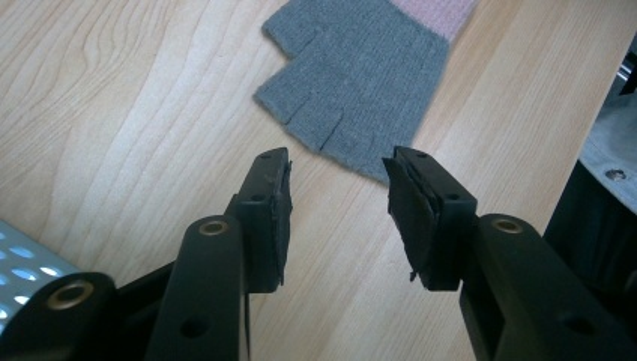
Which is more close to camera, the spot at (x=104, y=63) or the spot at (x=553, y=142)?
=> the spot at (x=104, y=63)
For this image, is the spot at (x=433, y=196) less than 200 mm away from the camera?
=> yes
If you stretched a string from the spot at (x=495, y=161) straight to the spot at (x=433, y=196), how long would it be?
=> roughly 147 mm
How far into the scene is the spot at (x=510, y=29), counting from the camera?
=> roughly 221 mm
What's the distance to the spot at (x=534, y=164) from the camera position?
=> roughly 206 mm
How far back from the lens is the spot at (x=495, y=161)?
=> roughly 203 mm
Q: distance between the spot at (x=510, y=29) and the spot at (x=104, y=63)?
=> roughly 256 mm
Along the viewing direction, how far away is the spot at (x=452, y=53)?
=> roughly 211 mm
